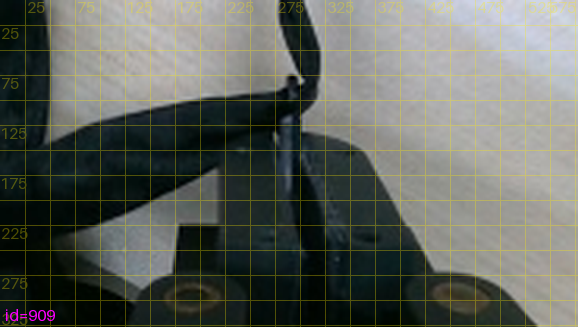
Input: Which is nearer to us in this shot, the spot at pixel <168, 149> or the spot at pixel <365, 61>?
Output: spot at pixel <168, 149>
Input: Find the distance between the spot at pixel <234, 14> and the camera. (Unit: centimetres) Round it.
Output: 12
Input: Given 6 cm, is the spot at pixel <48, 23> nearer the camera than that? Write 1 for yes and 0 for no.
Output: 0
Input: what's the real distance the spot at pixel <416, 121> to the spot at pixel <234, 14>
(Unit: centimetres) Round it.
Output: 4
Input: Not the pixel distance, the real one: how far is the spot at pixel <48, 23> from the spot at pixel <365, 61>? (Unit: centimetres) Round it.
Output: 6
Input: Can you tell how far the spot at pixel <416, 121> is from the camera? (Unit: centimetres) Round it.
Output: 13
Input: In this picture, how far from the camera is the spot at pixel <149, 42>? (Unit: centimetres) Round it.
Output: 12
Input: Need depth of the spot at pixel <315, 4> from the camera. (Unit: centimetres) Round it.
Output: 13
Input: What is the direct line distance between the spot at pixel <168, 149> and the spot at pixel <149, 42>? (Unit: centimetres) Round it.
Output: 3
